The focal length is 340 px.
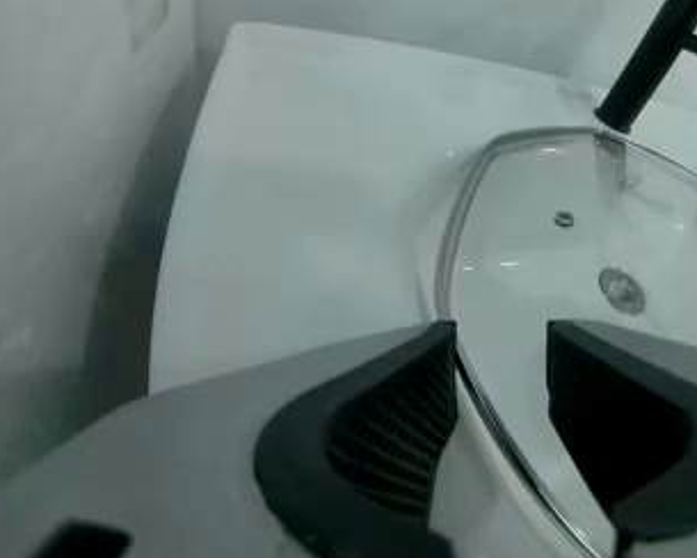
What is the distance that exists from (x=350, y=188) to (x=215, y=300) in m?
0.076

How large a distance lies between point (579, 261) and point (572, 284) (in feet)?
0.063

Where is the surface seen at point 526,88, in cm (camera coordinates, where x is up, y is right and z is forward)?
(16.7, 15.0, 24.4)

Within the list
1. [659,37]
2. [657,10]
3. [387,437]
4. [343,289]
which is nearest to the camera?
[387,437]

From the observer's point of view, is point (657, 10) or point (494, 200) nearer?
point (494, 200)

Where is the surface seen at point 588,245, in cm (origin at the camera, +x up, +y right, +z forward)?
(1.2, 13.8, 17.2)

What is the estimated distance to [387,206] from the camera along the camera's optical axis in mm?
163

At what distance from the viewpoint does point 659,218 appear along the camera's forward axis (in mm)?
191

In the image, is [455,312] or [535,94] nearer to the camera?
[455,312]

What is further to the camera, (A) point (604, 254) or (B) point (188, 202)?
(A) point (604, 254)

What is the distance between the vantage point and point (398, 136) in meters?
0.189

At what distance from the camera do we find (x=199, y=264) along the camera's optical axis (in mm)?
138

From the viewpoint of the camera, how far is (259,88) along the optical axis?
0.624 feet

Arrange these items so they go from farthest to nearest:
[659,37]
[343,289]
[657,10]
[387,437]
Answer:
[657,10] > [659,37] > [343,289] > [387,437]

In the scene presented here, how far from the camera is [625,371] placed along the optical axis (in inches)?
2.42

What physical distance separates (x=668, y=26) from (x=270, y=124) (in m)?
0.330

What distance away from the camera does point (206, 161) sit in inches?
6.34

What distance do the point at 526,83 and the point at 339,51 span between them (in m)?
0.174

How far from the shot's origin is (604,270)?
164 millimetres

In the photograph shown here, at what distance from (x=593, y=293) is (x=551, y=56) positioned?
28.7 centimetres

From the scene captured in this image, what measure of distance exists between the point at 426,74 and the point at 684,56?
0.419 meters

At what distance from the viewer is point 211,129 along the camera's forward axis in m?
0.171

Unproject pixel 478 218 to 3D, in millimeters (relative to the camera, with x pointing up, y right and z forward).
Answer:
(29, 65, 169)
